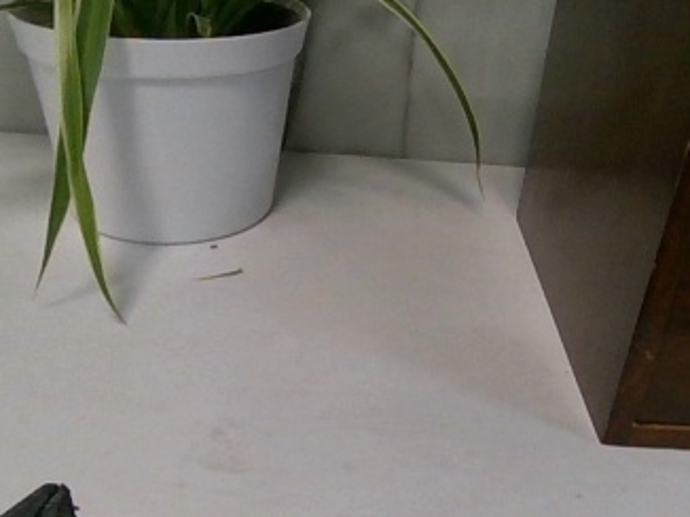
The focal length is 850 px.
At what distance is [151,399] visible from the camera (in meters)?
0.413

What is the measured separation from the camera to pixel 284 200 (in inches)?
25.05

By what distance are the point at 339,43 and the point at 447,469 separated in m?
0.397

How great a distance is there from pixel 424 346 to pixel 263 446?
0.408 ft

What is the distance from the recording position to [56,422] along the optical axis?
0.393 meters

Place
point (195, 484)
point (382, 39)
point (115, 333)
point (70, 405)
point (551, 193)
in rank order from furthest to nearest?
point (382, 39) > point (551, 193) > point (115, 333) > point (70, 405) > point (195, 484)

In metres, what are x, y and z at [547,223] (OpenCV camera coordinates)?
(0.128, -0.021, 0.543)

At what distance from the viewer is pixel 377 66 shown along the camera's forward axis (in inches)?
26.81

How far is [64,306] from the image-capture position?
0.487 metres

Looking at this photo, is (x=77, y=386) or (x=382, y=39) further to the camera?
(x=382, y=39)

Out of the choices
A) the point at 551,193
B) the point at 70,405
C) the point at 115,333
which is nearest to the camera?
the point at 70,405

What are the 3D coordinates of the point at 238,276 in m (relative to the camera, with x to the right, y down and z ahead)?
(-0.067, 0.012, 0.530)

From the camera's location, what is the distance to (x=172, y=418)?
400mm

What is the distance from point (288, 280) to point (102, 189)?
0.131 m

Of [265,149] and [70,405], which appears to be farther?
[265,149]

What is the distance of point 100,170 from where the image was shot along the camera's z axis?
53.0cm

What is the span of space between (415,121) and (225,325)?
0.297 metres

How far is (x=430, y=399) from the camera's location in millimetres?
424

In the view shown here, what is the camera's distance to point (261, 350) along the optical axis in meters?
0.457

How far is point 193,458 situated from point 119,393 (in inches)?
2.57

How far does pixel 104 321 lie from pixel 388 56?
32.3 centimetres

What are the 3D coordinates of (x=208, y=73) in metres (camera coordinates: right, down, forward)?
(-0.079, -0.105, 0.501)

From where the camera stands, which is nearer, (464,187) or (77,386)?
(77,386)
